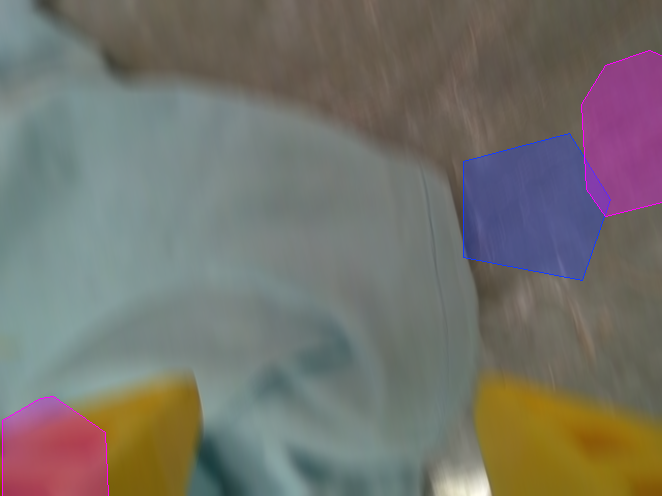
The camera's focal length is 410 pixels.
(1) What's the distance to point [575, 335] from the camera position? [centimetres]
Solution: 13.6 centimetres
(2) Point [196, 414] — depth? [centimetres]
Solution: 9.2 centimetres
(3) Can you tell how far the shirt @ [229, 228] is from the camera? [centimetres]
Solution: 15.3 centimetres
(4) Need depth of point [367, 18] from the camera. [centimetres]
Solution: 14.6 centimetres
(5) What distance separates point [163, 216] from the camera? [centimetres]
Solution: 15.4 centimetres
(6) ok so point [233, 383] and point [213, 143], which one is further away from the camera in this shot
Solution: point [213, 143]
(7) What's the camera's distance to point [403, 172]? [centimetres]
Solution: 14.3 centimetres
